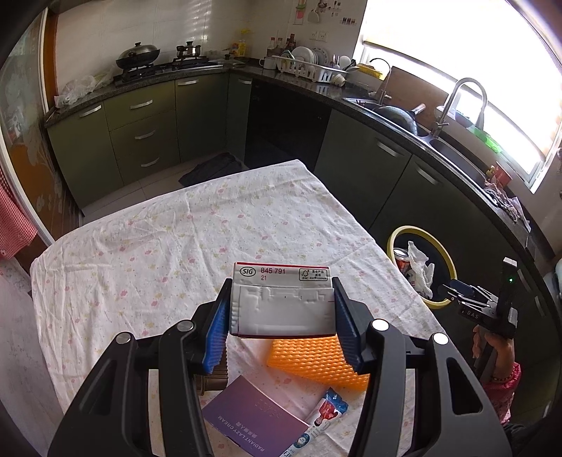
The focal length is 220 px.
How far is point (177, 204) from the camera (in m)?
0.335
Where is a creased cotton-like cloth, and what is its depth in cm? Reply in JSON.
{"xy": [197, 239], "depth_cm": 32.5}
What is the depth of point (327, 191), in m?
0.444
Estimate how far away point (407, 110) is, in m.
0.839
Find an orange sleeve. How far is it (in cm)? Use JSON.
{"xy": [316, 359], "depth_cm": 21.2}
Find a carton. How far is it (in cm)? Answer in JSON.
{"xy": [281, 302], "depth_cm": 9.6}
